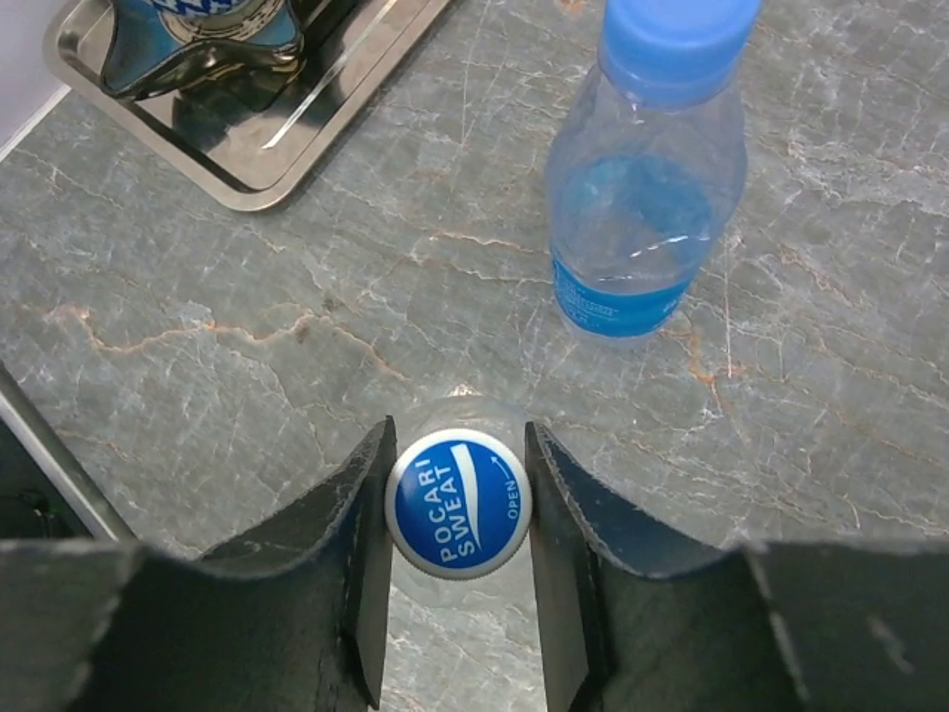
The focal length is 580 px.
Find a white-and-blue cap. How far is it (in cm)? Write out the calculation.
Position in the image: (460, 503)
Edges: (458, 429), (458, 579)
Size in the image = 579 − 429 = 150 px
Actual size ≈ 3.0 cm
Depth = focal length × actual size ÷ size in the image = 580 × 3.0 ÷ 150 = 11.6 cm
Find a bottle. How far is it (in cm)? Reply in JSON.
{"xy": [647, 162], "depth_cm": 15.8}
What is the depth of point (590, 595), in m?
0.07
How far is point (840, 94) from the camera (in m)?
0.34
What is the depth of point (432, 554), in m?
0.12
